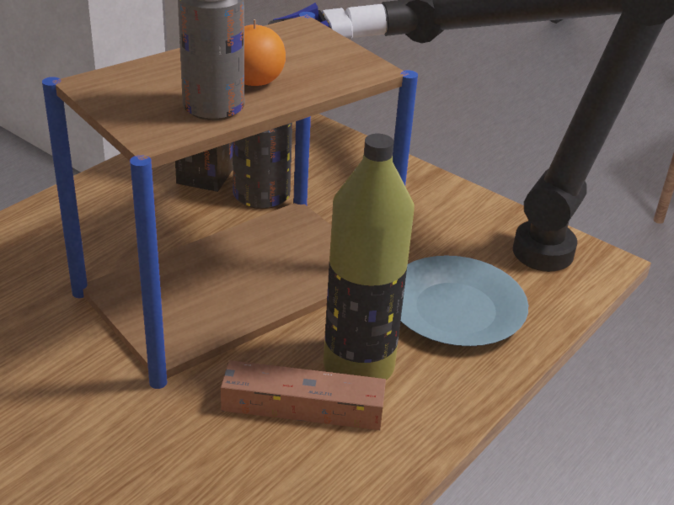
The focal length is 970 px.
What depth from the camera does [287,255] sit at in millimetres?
1327

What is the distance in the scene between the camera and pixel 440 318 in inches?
49.24

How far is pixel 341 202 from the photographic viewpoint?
3.361 ft

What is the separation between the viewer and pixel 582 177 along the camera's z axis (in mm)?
1271

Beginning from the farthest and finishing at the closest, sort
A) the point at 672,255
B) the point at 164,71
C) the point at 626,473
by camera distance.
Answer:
the point at 672,255 → the point at 626,473 → the point at 164,71

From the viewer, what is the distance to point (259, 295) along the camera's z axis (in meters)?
1.254

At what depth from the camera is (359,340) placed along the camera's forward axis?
1104 millimetres

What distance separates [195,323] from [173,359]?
0.069m

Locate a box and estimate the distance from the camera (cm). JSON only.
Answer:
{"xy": [302, 395], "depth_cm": 107.9}

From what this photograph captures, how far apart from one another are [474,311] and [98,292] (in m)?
0.486

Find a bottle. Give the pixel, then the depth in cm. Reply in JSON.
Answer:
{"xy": [367, 265], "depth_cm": 103.9}

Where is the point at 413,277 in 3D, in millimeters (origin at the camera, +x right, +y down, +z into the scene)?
(102, 33, 1302)

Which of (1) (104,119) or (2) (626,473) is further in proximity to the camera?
(2) (626,473)

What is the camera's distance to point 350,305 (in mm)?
1078

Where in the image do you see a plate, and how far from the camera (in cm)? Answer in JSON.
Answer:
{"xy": [462, 300], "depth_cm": 128.2}

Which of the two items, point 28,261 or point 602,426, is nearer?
point 28,261

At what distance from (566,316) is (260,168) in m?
0.472

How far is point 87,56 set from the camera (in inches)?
93.52

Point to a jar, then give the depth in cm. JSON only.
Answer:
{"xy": [263, 167], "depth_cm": 138.7}

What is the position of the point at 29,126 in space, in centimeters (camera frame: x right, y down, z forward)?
(-86.0, -35.2, 270.7)

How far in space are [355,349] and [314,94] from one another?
0.963 feet
